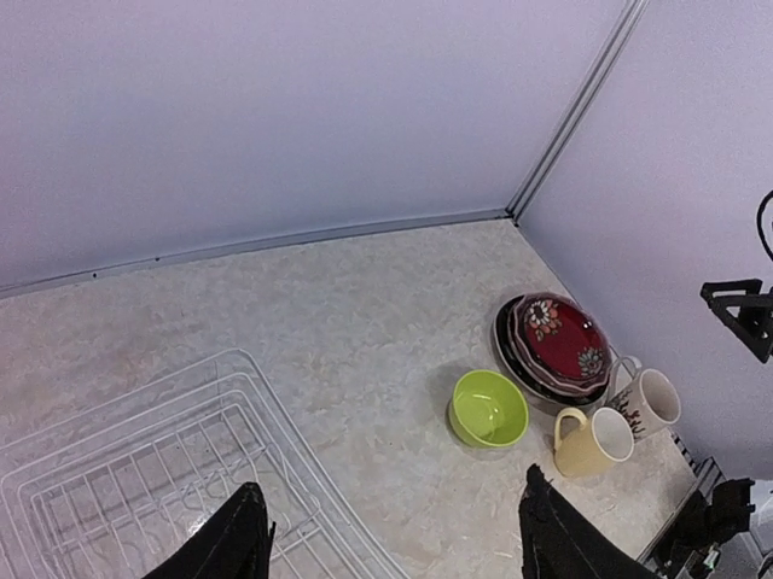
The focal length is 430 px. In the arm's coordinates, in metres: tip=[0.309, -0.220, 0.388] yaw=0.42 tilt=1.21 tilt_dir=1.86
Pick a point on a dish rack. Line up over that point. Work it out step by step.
Dish rack: pixel (109, 489)
Where the gripper would land: (278, 574)
Offset right in the picture ≈ -0.197 m
Offset up in the picture ≈ 0.059 m
Picture right, in the arm's axes = (cos(yaw), sin(yaw)) = (cos(0.42), sin(0.42)) = (0.913, 0.408)
Picture up, in the arm's axes = (-sin(yaw), cos(yaw)) = (-0.408, 0.913)
Move = offset right × picture right + offset up × picture up = -0.197 × (0.913, 0.408) + 0.059 × (-0.408, 0.913) = (-0.204, -0.027) m
Target = tip + move = (0.309, -0.220) + (-0.204, -0.027) = (0.105, -0.247) m
Distance to move = √((-0.204)² + (-0.027)²) = 0.206 m
Already lined up (within 0.02 m)? 0.206 ≥ 0.02, so no
